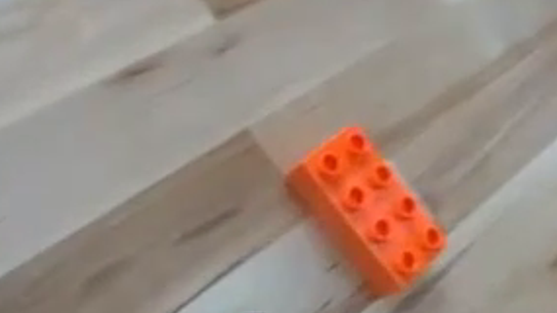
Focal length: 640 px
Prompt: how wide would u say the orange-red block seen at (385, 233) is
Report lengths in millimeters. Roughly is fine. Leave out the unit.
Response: 36

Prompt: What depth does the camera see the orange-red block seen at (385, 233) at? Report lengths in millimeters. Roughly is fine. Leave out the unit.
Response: 246

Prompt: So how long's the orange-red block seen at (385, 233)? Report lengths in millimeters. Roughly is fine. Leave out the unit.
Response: 63

